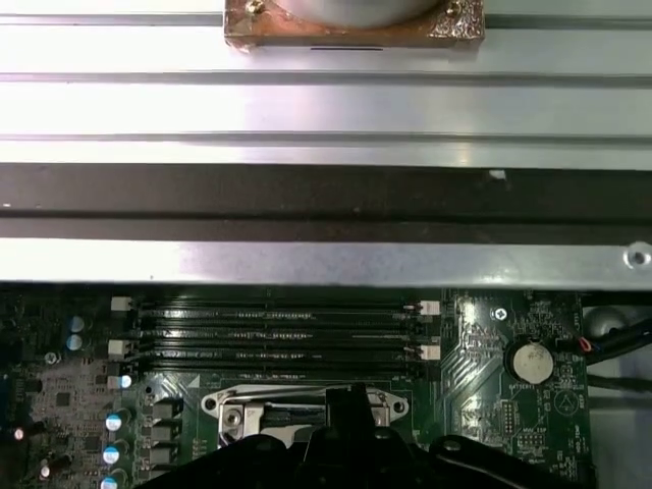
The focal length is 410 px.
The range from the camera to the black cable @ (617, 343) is 21.2 centimeters.
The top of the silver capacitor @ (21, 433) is 4.7 centimeters above the table.
